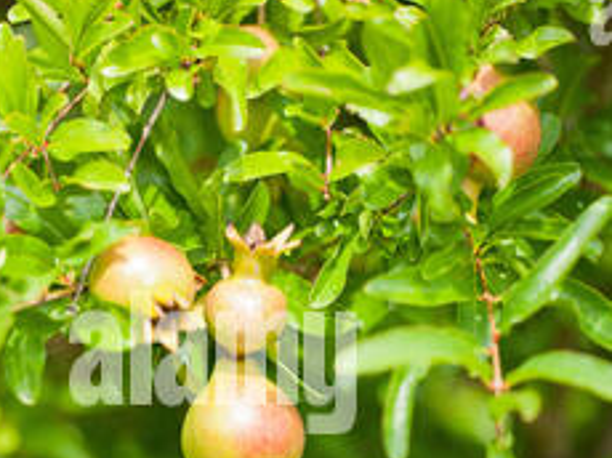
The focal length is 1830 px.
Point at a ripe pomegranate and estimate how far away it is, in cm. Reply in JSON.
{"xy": [246, 446], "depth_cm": 72.2}
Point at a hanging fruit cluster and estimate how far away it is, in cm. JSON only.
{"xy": [238, 384], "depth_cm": 73.6}
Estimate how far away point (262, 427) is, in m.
0.725
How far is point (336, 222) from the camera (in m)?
0.767
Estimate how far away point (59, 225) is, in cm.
75.0
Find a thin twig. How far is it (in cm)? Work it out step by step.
Position in the image: (121, 190)
Endpoints: (75, 302), (166, 91)
Size in the image = sqrt((166 - 75)^2 + (302 - 91)^2) = 230 px
Physical size ≈ 9.5 cm
Distance = focal length * physical size / size in the image = 1830 * 9.5 / 230 = 75.6 cm
